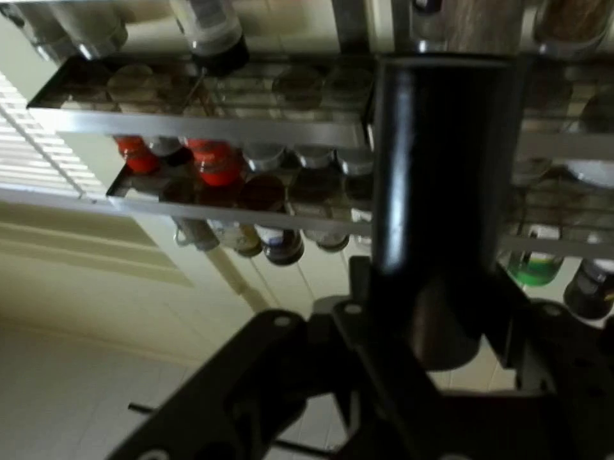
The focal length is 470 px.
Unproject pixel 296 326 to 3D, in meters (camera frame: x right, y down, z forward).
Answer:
(-0.003, 0.024, 0.116)

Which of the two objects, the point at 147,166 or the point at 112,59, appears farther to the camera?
the point at 147,166

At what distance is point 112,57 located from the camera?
1.523 feet

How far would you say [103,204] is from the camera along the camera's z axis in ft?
3.029

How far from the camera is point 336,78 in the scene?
14.92 inches

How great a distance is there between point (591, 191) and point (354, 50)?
9.52 inches

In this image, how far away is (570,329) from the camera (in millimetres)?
112

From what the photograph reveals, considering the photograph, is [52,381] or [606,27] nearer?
[606,27]

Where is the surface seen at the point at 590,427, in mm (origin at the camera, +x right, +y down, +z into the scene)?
(46, 32, 73)

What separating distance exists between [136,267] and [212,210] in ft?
1.731

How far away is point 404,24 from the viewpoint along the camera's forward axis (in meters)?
0.354

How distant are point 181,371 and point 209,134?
1316 millimetres

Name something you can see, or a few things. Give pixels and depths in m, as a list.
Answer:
- black bottle (445,166): 0.120 m

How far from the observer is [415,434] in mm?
73

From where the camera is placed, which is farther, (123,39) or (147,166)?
(147,166)

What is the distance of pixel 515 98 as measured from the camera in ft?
0.382

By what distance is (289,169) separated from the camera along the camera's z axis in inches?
20.01

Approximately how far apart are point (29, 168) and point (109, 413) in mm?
947
